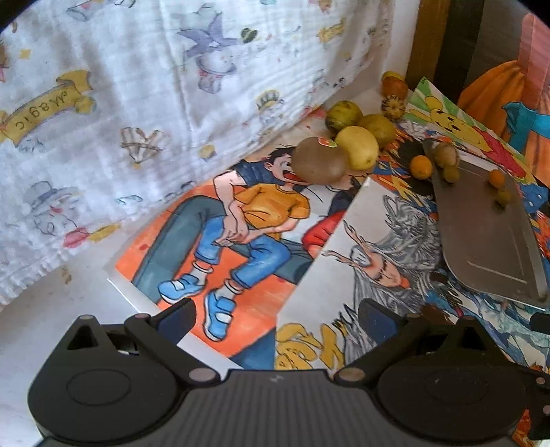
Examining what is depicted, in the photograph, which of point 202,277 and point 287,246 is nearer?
point 202,277

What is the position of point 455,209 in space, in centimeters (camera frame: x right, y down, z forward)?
(23.4, -3.8, 27.2)

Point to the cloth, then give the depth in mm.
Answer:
[155, 103], 137 mm

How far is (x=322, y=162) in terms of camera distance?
0.824 ft

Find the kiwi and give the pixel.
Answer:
(320,160)

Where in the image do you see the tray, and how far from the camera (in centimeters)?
[488,248], 23.6 centimeters

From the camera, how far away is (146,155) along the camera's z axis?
0.505 feet

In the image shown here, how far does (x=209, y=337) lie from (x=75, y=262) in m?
0.146

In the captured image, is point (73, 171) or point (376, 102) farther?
point (376, 102)

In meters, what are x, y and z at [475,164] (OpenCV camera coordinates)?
(0.358, -0.133, 0.343)

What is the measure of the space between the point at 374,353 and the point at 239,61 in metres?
0.210

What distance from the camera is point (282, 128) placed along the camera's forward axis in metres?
0.283

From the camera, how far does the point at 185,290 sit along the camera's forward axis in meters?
0.191

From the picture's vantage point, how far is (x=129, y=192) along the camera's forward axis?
163 mm

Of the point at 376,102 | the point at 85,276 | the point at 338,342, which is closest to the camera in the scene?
the point at 338,342

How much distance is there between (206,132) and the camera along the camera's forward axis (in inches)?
7.28

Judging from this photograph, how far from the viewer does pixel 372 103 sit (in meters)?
0.456

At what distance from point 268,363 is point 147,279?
120 mm

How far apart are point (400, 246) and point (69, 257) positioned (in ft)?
0.960

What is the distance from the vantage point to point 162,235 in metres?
0.219
